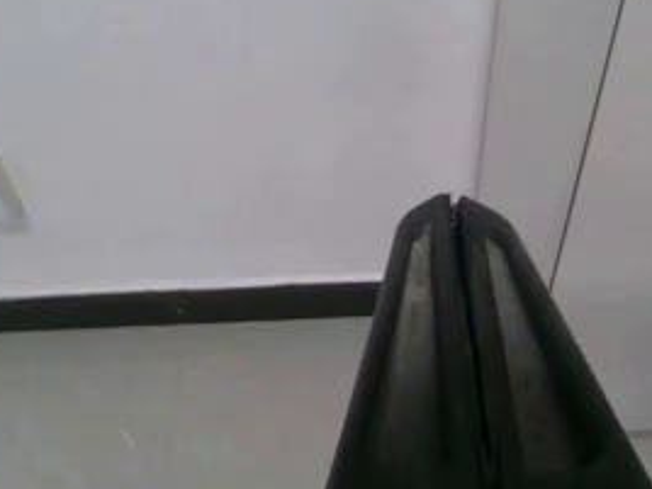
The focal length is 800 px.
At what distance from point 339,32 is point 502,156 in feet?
0.711

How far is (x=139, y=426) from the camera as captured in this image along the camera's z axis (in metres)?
1.088

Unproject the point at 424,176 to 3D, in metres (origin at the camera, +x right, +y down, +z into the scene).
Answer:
(0.123, -0.085, 0.989)

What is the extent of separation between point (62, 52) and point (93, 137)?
0.114 metres

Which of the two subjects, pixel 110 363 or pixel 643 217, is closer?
pixel 643 217

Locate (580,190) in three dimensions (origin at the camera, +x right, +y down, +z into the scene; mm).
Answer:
(194, -41, 593)

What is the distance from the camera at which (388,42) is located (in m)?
0.851

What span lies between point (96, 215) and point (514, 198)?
539mm

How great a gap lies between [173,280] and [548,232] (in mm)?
612

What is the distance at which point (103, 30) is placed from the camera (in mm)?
834

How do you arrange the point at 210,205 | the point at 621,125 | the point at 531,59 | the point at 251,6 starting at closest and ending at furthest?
the point at 621,125 → the point at 531,59 → the point at 251,6 → the point at 210,205

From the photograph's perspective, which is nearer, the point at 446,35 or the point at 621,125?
the point at 621,125

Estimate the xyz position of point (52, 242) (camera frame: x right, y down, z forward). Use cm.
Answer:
(-35.6, -0.2, 105.5)

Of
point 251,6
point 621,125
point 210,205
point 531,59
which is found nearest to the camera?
point 621,125

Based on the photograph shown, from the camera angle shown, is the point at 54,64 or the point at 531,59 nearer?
the point at 531,59

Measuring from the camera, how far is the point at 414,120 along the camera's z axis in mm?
927

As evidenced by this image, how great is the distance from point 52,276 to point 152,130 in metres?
0.302

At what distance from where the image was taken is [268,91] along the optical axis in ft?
2.927

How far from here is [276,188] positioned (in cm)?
99.9

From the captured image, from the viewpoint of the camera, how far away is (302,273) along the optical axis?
3.679 feet

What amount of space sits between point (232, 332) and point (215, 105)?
39.3 centimetres

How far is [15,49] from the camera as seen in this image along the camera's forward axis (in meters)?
0.848

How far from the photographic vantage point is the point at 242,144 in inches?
37.21
